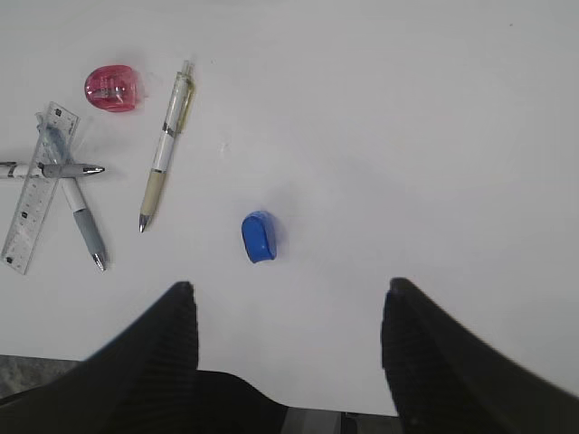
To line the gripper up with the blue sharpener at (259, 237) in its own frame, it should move 1.8 cm left and 9.2 cm down.
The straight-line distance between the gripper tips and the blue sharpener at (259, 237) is 21.6 cm.
